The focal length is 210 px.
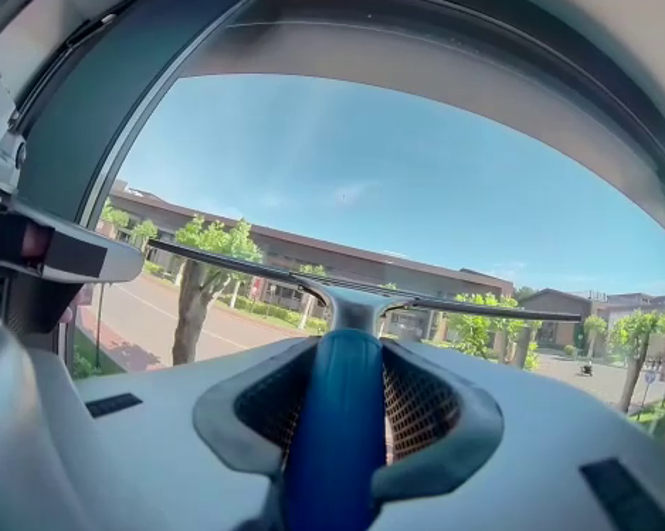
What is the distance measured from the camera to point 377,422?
0.07m

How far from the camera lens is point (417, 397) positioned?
7.6 centimetres

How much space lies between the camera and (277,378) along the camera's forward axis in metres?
0.08

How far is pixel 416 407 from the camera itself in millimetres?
77

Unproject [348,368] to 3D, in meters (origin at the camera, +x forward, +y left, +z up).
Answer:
(0.088, -0.006, -0.045)

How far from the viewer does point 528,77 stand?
298mm

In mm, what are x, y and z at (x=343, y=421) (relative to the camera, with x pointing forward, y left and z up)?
(74, -3, -60)

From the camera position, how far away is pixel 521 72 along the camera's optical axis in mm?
298

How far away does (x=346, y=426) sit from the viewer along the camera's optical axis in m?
0.07

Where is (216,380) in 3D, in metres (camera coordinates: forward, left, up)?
(0.067, 0.040, -0.040)

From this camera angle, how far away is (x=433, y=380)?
6.7 centimetres

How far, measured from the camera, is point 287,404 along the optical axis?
3.27 inches
